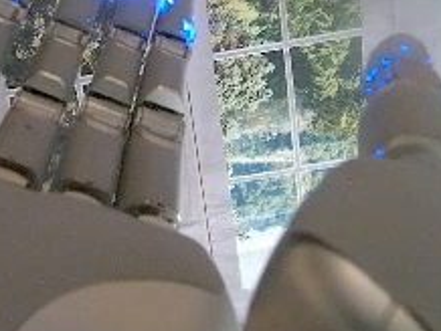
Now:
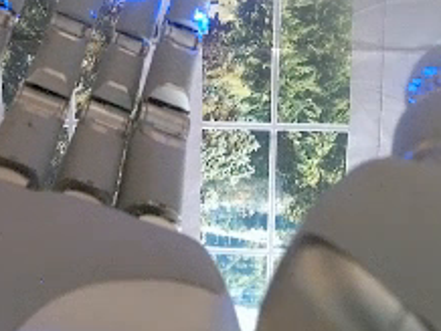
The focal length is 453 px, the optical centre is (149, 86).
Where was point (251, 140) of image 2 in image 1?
[265, 63]
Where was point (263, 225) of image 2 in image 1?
[288, 144]
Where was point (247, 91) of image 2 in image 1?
[255, 13]
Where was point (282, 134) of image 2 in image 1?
[295, 50]
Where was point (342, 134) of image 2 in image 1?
[357, 37]
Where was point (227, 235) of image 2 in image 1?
[253, 161]
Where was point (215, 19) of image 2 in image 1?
out of view
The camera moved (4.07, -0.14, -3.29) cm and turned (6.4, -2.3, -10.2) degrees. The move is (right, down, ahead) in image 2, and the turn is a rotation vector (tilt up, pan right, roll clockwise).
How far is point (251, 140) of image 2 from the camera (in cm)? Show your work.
In image 1: (265, 63)
Lens distortion: small
Corrected for the turn = (265, 63) rotated by (-6.4, 2.3, 10.2) degrees = (283, 136)
Parallax in x = 283 - 251 = 32 px
Pixels from centre = 283 - 149 = 134 px
Depth = (focal length * move right - pixels from centre * move ahead) / parallax = (453 * 4.07 - 134 * (-3.29)) / 32 = (1843.71 - (-440.86)) / 32 = 2284.57 / 32 = 71.4 cm
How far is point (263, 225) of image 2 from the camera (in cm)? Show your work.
In image 1: (288, 144)
Lens distortion: small, but non-square pixels can throw off triangulation
Depth by eye ≈ 73.2 cm
